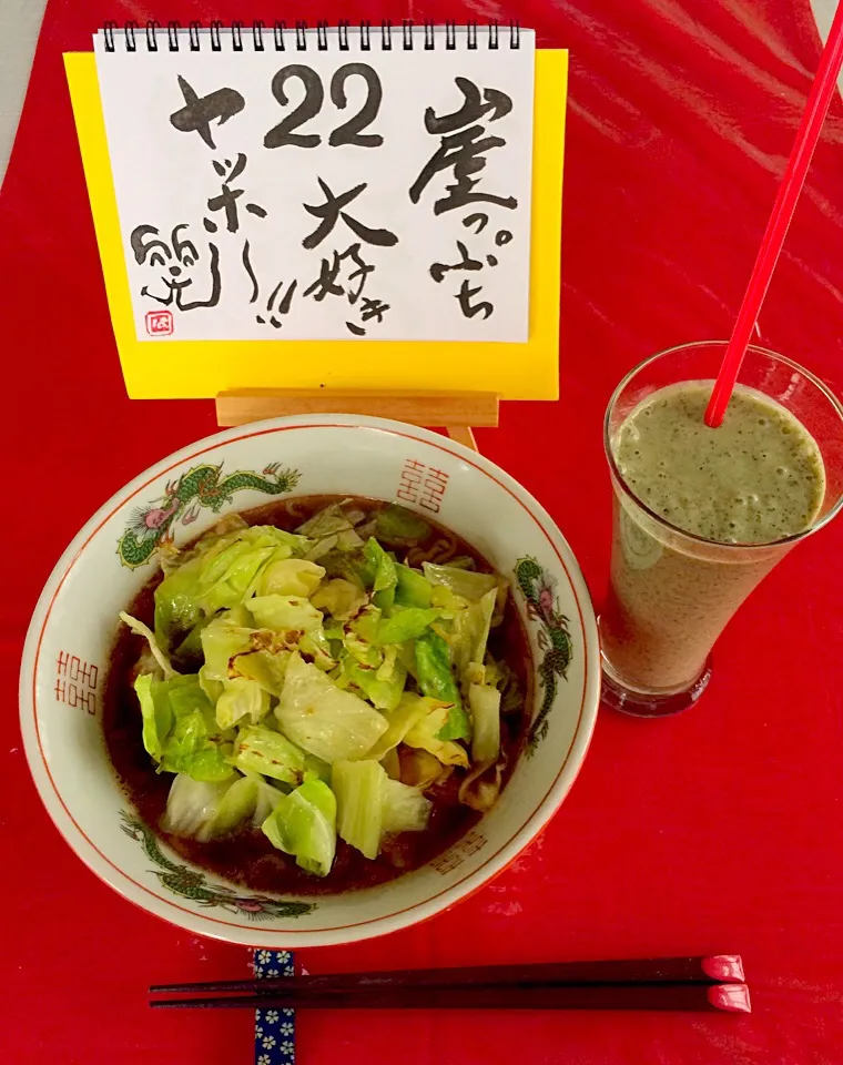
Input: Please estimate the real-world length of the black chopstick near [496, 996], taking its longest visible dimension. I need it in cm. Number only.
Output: 21.5
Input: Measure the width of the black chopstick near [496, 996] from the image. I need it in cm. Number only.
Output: 0.6
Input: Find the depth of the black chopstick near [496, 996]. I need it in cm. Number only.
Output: 50.5
